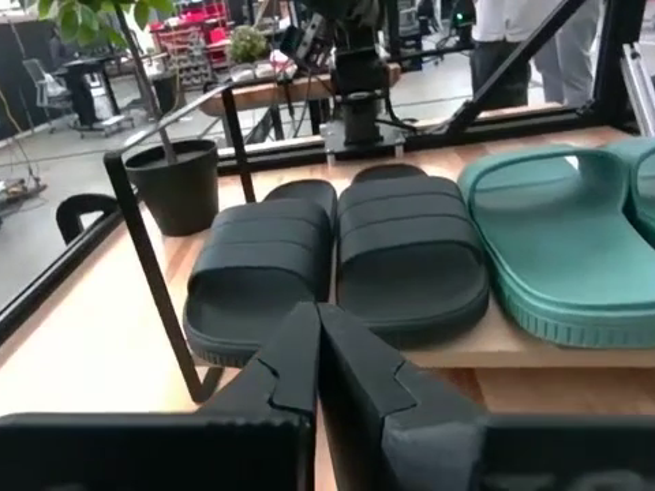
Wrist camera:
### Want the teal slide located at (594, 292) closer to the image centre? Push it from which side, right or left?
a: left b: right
b

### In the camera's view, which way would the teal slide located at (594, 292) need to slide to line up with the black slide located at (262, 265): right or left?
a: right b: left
b

